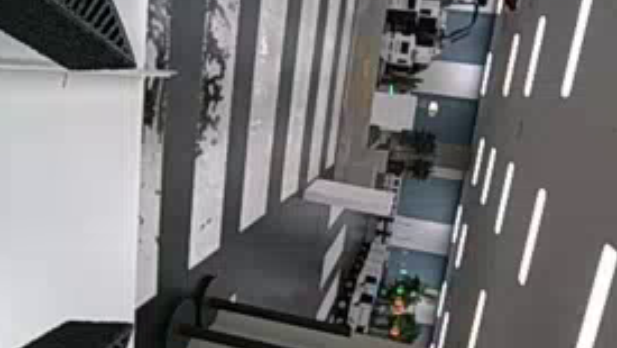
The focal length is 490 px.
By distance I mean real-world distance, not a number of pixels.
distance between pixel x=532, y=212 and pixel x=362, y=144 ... 2.72m
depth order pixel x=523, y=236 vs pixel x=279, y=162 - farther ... pixel x=523, y=236
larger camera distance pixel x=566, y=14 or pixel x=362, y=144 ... pixel x=362, y=144
